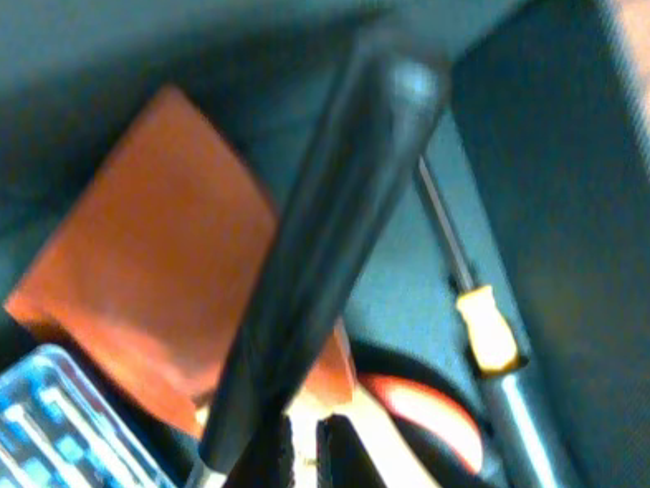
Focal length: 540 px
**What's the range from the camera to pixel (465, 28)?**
11.7 cm or so.

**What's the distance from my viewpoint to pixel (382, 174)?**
I'd say 6.7 cm.

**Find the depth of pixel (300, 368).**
Close to 8.4 cm.

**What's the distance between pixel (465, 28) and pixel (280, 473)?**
Straight line: 9.7 cm.

